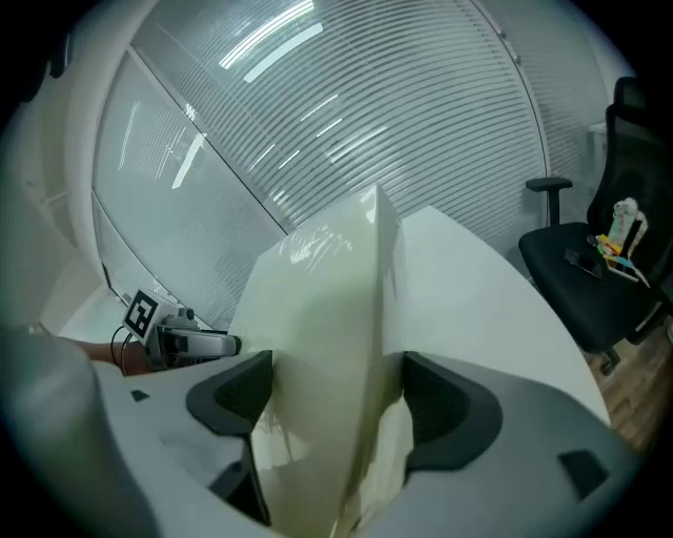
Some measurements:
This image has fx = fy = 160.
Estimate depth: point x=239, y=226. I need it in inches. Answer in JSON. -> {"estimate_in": 21.0}
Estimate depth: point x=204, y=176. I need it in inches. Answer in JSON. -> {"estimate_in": 16.4}
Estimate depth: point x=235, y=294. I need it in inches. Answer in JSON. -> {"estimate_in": 29.8}
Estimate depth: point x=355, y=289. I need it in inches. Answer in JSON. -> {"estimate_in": 3.7}
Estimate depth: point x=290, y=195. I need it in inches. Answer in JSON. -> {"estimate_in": 18.8}
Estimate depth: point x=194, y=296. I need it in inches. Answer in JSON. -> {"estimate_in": 31.7}
